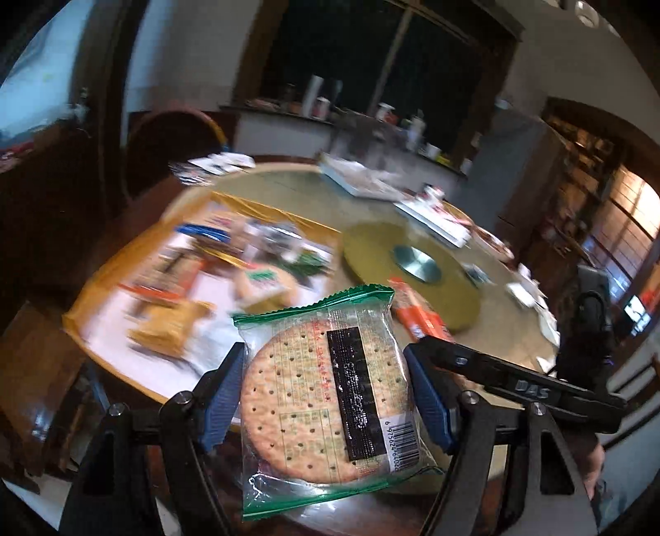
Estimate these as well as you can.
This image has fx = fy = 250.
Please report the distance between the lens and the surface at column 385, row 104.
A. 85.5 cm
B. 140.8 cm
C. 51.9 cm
B. 140.8 cm
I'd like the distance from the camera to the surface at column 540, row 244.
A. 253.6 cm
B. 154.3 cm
B. 154.3 cm
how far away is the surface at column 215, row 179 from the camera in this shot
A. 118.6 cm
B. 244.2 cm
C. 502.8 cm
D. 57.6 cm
D. 57.6 cm
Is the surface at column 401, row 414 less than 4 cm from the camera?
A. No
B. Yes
A. No
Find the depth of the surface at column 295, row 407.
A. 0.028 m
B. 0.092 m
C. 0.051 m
B. 0.092 m
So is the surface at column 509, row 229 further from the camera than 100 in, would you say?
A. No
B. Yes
A. No
